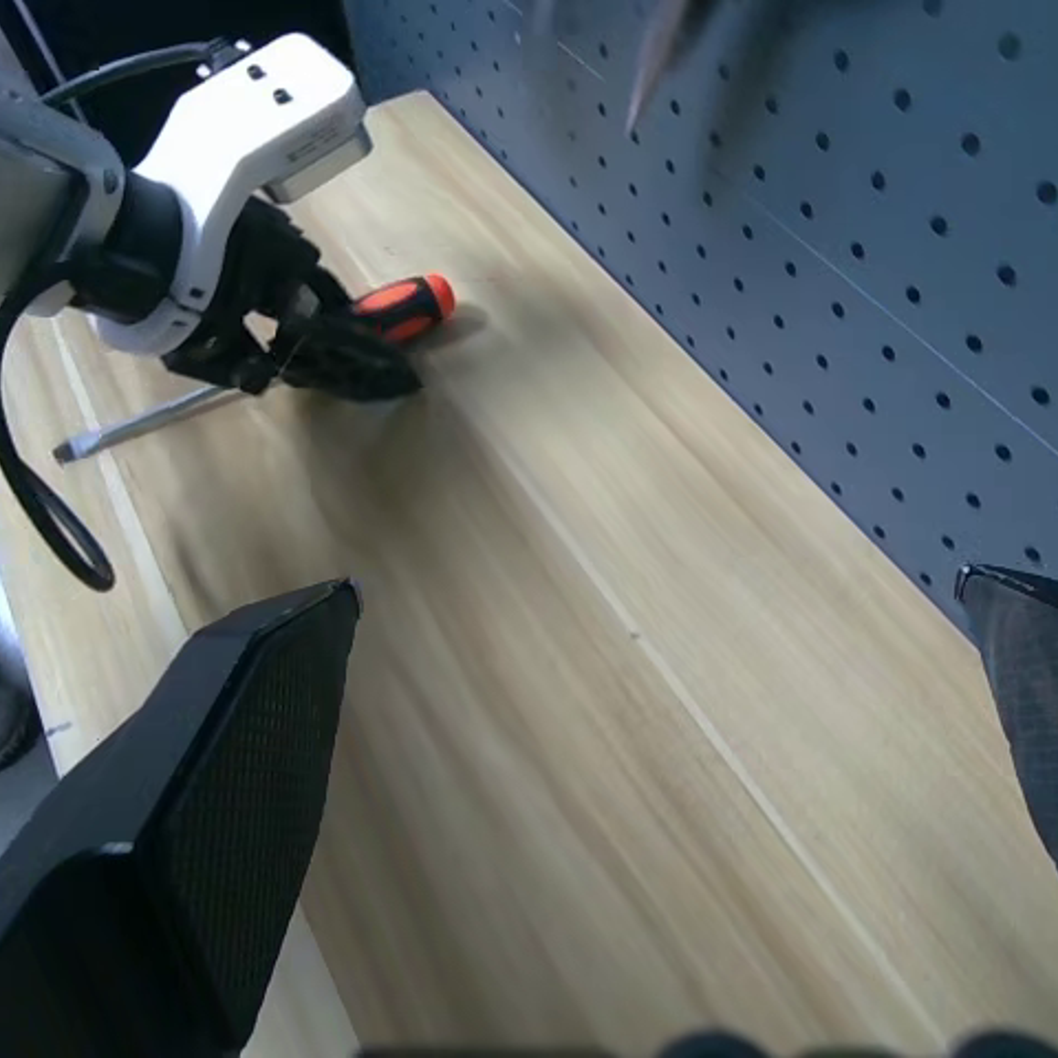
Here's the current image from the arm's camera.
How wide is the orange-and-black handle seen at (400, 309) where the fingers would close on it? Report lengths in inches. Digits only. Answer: 1.0
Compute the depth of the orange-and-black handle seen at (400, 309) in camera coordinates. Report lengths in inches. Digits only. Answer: 15.2
